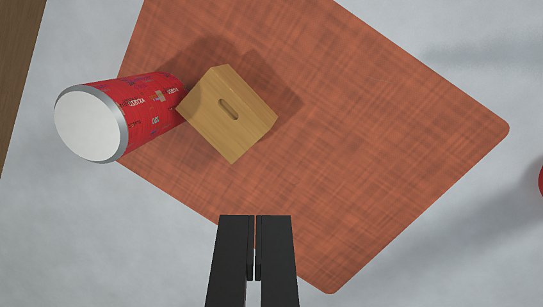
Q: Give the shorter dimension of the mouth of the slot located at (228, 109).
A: Approximately 0.9 centimeters.
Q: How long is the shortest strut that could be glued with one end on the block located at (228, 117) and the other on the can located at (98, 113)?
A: Approximately 0.6 centimeters.
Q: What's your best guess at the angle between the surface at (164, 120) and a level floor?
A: Approximately 90 degrees.
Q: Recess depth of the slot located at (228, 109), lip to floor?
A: Approximately 0.4 centimeters.
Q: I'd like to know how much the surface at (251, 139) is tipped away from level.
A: Approximately 0 degrees.
